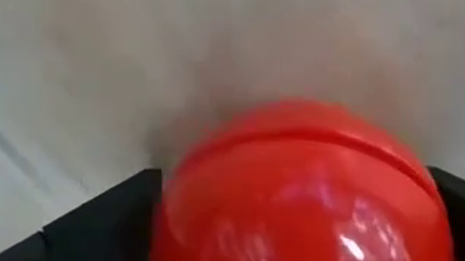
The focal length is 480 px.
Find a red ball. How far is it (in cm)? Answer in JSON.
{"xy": [304, 246], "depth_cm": 7.3}
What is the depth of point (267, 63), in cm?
9.0
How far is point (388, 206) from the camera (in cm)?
7.6
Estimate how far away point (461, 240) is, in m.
0.087
